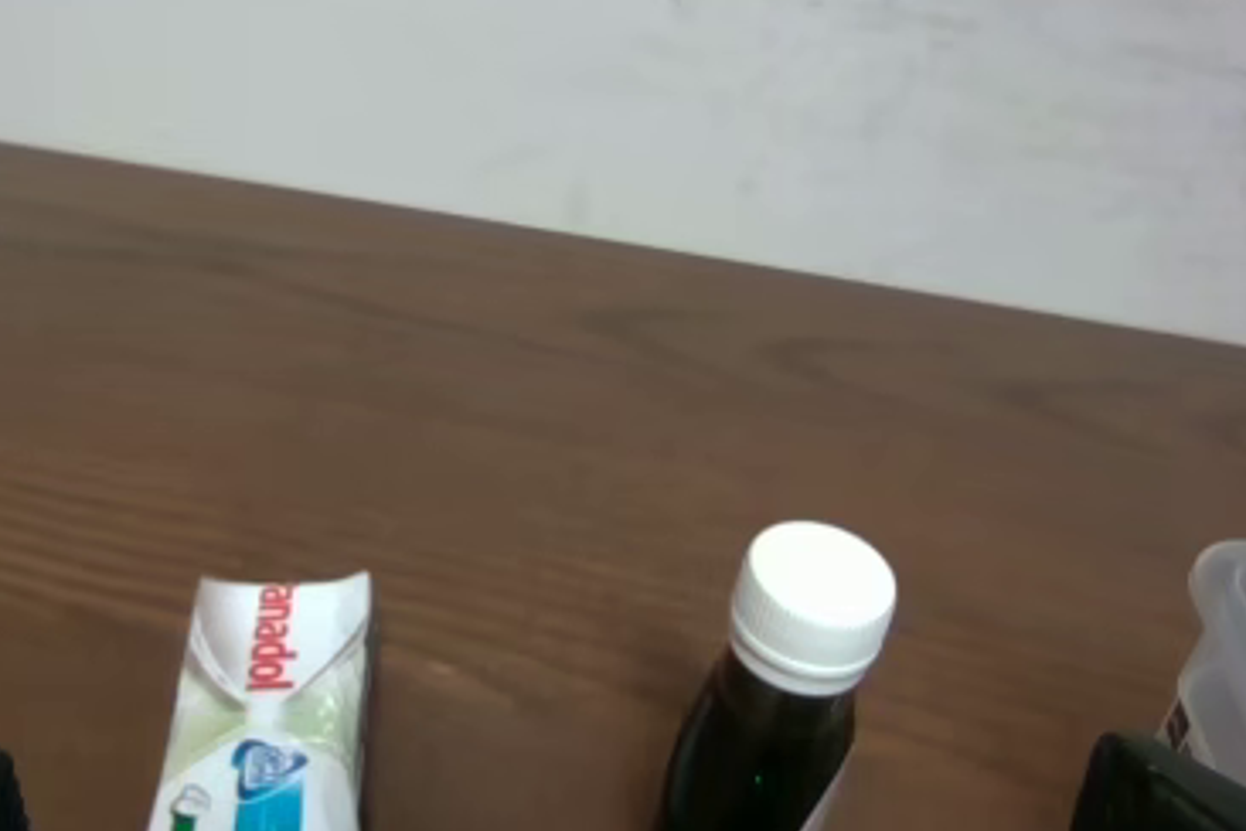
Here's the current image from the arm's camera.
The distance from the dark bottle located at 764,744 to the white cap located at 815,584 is 3 cm.
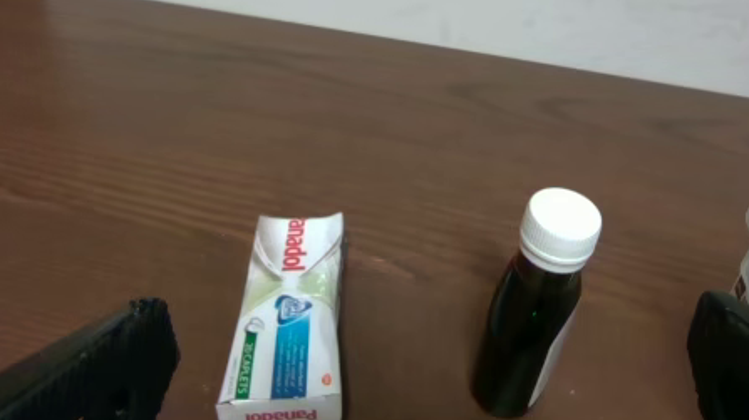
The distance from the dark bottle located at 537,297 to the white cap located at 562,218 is 3 cm.
